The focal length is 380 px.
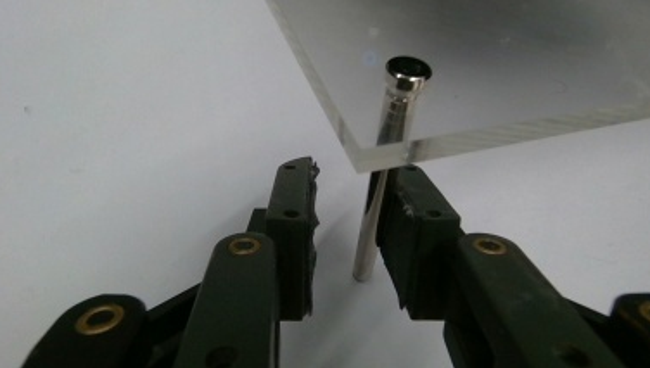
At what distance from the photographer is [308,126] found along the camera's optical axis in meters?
0.144

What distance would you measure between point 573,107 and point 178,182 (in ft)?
0.562

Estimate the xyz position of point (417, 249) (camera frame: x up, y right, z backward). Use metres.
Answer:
(-0.013, 0.018, -0.074)

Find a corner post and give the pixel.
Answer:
(396,118)

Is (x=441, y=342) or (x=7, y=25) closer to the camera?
(x=441, y=342)

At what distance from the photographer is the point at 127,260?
10.7cm

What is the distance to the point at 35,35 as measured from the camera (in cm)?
15.3

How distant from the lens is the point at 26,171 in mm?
118

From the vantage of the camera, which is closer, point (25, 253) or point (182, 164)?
point (25, 253)

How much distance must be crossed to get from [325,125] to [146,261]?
3.05 inches

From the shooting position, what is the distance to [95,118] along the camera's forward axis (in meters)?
0.133

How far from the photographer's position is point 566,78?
0.182 meters

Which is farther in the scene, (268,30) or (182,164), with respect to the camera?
(268,30)

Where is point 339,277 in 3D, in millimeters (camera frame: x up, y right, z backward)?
(-28, 4, -112)

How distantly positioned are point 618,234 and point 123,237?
0.168 metres

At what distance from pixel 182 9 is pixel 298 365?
0.529 ft

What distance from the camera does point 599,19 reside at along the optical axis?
0.217 m

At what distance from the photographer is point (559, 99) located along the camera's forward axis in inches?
6.79
